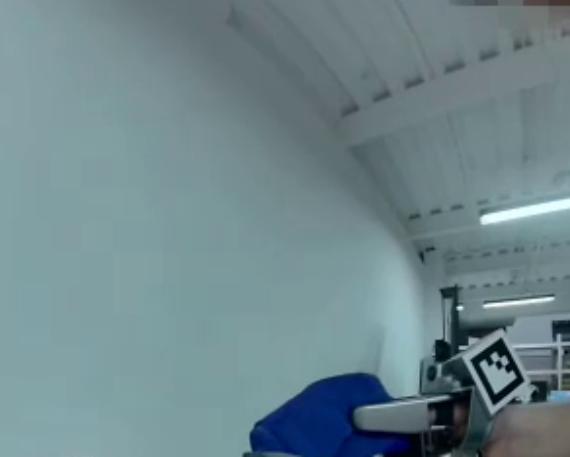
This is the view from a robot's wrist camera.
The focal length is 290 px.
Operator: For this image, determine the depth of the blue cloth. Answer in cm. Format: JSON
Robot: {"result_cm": 28}
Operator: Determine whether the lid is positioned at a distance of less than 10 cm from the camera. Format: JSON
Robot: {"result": null}
